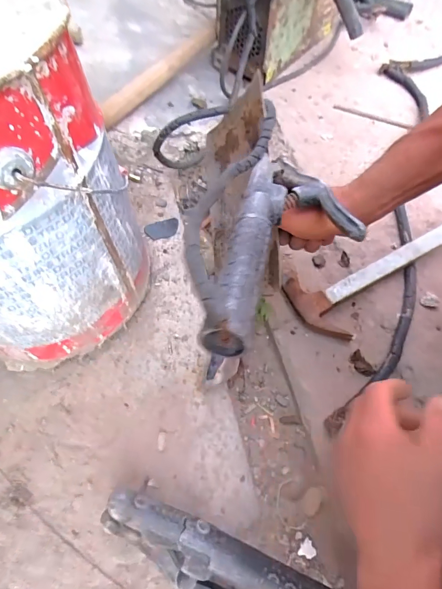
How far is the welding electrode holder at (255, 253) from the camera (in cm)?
31.8
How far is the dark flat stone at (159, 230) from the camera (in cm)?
61.7
